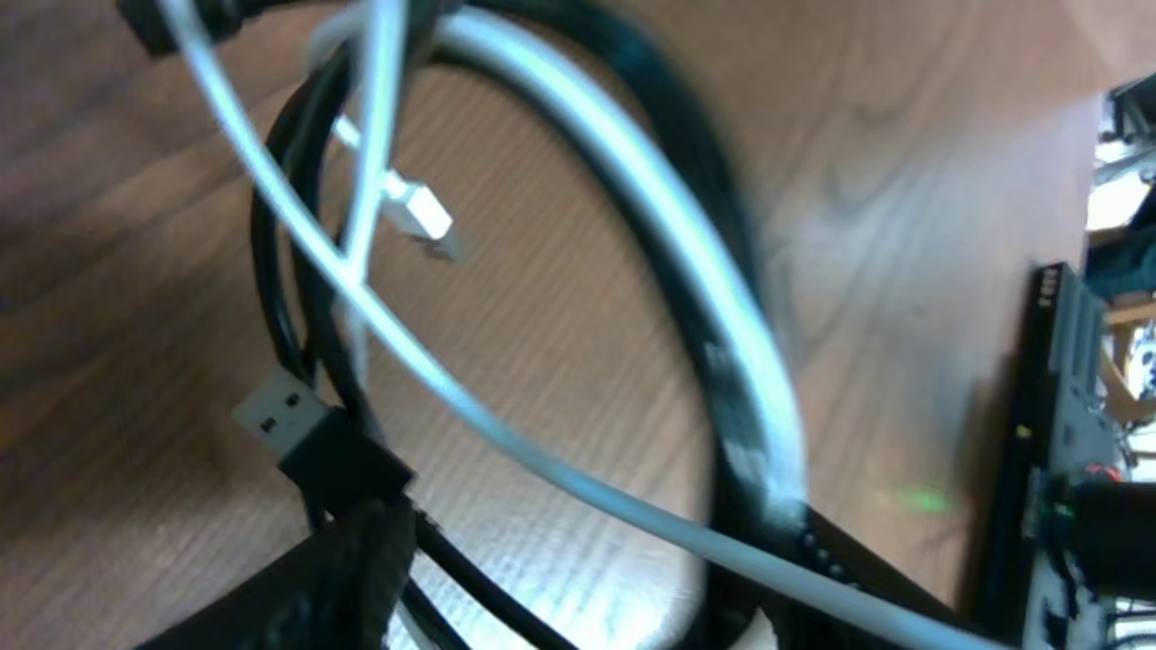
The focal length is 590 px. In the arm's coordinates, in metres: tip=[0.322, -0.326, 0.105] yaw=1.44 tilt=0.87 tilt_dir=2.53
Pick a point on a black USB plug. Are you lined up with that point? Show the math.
Black USB plug: at (347, 472)
Spot straight below the gripper: (411, 513)
Gap right in the image ≈ -0.033 m
Gap up in the image ≈ 0.010 m
Image right, in the arm's axes = (cos(yaw), sin(yaw)) = (cos(1.44), sin(1.44)) = (0.130, 0.991)
Image up, in the arm's axes = (-sin(yaw), cos(yaw)) = (-0.991, 0.130)
Move = gap right * image right + gap up * image up = -0.033 * (0.130, 0.991) + 0.010 * (-0.991, 0.130) = (-0.014, -0.031) m
Goal = tip + move = (0.322, -0.326) + (-0.014, -0.031) = (0.308, -0.357) m
Length of the move = sqrt((-0.014)^2 + (-0.031)^2) = 0.034 m
Lined up (within 0.02 m)? 0.034 >= 0.02, so no
